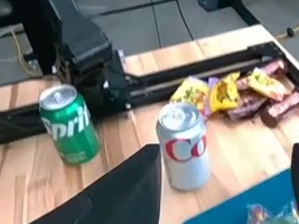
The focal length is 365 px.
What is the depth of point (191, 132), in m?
0.459
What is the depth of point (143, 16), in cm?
279.4
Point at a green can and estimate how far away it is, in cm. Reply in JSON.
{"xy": [70, 123], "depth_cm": 52.1}
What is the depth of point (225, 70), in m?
0.730
